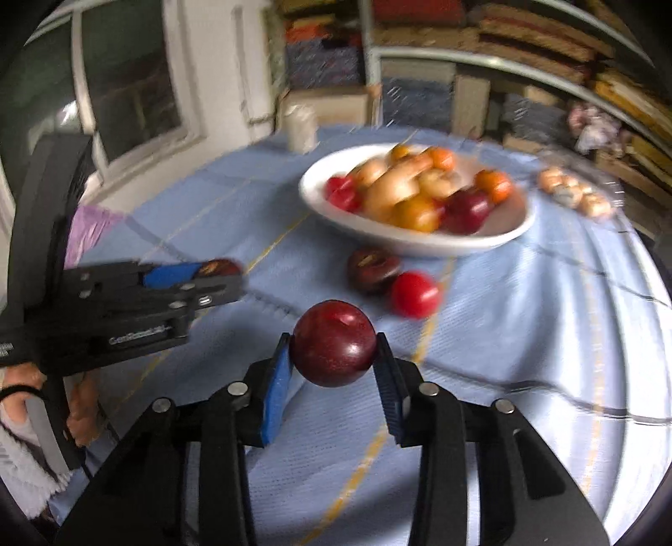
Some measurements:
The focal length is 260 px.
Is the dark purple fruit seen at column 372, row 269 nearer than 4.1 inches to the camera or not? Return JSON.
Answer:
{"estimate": false}
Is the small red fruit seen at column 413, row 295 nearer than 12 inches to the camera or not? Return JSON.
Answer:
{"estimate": true}
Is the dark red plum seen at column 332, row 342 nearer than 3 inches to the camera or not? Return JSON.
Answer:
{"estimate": false}
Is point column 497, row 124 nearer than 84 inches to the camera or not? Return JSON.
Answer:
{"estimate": true}
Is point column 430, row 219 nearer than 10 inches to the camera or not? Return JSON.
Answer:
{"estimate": true}
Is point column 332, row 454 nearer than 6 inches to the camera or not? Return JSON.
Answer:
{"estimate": true}
